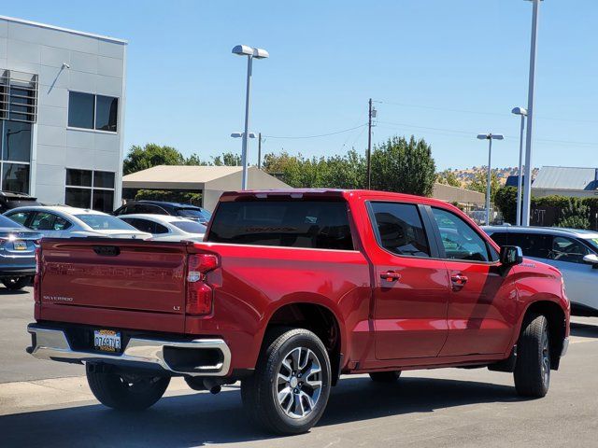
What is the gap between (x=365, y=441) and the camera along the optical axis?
7156mm

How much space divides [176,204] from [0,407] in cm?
2287

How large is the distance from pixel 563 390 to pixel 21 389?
5.53 m

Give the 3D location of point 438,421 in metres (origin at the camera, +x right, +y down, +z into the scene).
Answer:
(1.18, 1.67, 8.08)

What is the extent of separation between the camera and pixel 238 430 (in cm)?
745

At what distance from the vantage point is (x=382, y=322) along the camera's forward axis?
7836 millimetres

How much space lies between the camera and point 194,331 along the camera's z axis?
6547mm

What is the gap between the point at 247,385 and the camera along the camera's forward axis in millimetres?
6973

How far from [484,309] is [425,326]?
34.8 inches

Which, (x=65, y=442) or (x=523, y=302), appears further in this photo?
(x=523, y=302)

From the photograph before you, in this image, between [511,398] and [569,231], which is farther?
[569,231]

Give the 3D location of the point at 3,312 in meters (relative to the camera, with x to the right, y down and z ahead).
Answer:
(-4.72, 1.41, 15.23)

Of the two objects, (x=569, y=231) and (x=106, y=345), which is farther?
(x=569, y=231)

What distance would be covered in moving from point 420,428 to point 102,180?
3319 cm

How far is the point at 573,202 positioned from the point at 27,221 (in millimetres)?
39751

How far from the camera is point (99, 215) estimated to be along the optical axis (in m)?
20.1

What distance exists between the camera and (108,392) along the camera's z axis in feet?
26.5

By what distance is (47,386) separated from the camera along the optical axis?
9.31 m

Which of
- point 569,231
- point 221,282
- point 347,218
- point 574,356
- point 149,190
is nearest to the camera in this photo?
point 221,282

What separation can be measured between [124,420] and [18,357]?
3.57 metres

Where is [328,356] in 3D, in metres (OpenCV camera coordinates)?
(0.24, 1.06, 7.63)

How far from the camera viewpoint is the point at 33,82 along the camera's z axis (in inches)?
1442

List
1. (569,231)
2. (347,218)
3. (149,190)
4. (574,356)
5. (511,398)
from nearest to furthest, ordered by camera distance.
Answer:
(347,218), (511,398), (574,356), (569,231), (149,190)
